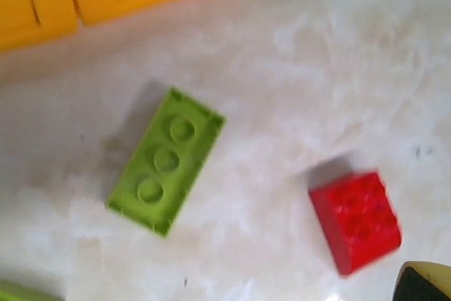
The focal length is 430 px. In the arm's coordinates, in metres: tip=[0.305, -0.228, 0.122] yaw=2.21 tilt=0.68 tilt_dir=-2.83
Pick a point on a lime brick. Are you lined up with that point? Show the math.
Lime brick: at (167, 160)
Spot straight below the gripper: (125, 238)
Offset right in the image ≈ 0.017 m
Offset up in the image ≈ 0.037 m
Image right, in the arm's axes = (cos(yaw), sin(yaw)) = (cos(2.21), sin(2.21)) = (-0.597, 0.803)
Image up, in the arm's axes = (-sin(yaw), cos(yaw)) = (-0.803, -0.597)
Move = offset right × image right + offset up × image up = 0.017 × (-0.597, 0.803) + 0.037 × (-0.803, -0.597) = (-0.040, -0.008) m
New position = tip + move = (0.305, -0.228) + (-0.040, -0.008) = (0.265, -0.236) m
Length of the move = √((-0.040)² + (-0.008)²) = 0.041 m
Lined up (within 0.02 m)? 0.041 ≥ 0.02, so no
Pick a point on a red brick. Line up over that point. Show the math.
Red brick: at (355, 221)
Spot straight below the gripper: (125, 238)
Offset right in the image ≈ 0.111 m
Offset up in the image ≈ 0.008 m
Image right, in the arm's axes = (cos(yaw), sin(yaw)) = (cos(2.21), sin(2.21)) = (-0.597, 0.803)
Image up, in the arm's axes = (-sin(yaw), cos(yaw)) = (-0.803, -0.597)
Move = offset right × image right + offset up × image up = 0.111 × (-0.597, 0.803) + 0.008 × (-0.803, -0.597) = (-0.073, 0.084) m
New position = tip + move = (0.305, -0.228) + (-0.073, 0.084) = (0.232, -0.144) m
Length of the move = √((-0.073)² + 0.084²) = 0.111 m
Lined up to begin with (within 0.02 m)? 0.111 ≥ 0.02, so no
